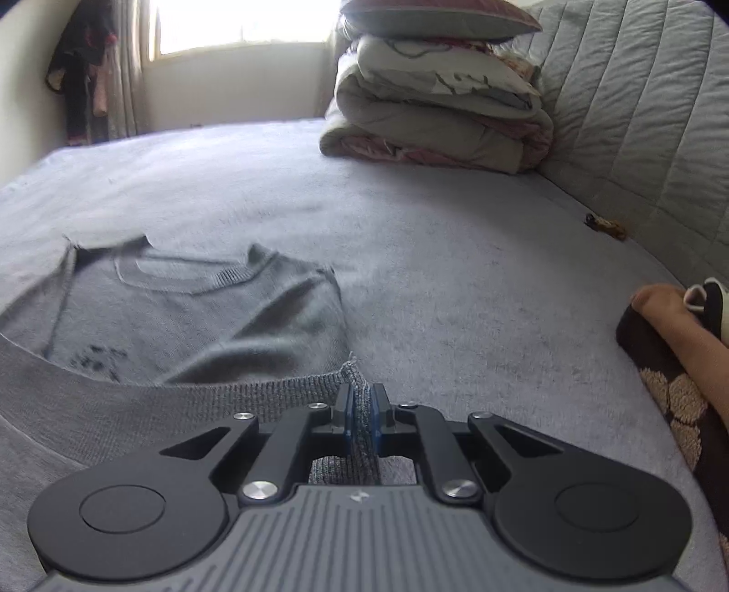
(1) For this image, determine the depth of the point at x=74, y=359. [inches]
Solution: 7.5 in
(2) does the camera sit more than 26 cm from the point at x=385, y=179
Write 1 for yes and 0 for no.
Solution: 1
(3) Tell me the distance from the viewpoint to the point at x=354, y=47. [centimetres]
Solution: 80.5 cm
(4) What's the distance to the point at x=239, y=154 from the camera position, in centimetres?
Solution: 70.2 cm
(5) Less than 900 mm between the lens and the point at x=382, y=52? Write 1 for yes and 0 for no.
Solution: 1
